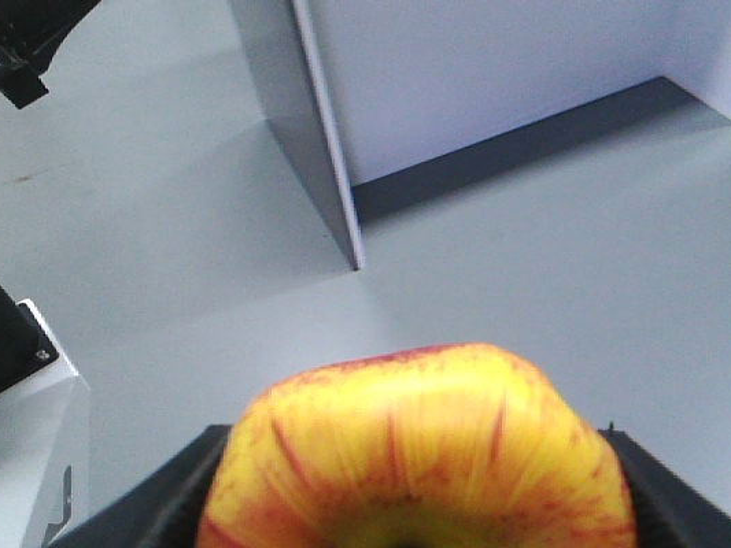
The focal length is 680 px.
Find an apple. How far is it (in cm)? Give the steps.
Pixel: (410, 503)
Edge pixels: (206, 500), (630, 500)
Apparent size = 630 - 206 = 424 px
Real size: about 6.0 cm
Depth = focal length * real size / apparent size = 680 * 6.0 / 424 = 9.6 cm
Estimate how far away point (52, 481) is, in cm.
46.7
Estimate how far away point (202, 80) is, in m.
2.367
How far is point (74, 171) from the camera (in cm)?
207.1
